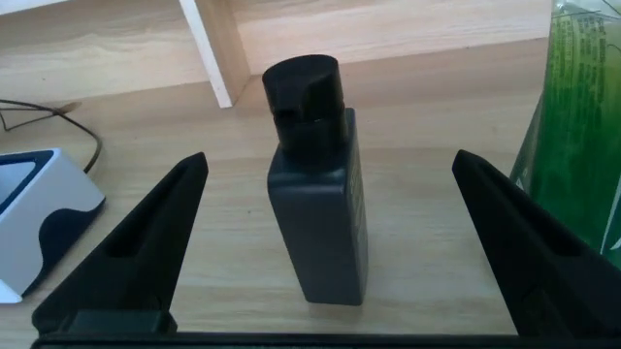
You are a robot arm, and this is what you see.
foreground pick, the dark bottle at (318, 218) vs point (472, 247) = dark bottle at (318, 218)
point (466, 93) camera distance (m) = 0.348
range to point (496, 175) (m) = 0.102
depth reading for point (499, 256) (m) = 0.094
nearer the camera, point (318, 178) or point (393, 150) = point (318, 178)
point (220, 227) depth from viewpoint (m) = 0.264
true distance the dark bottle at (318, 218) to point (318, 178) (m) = 0.021
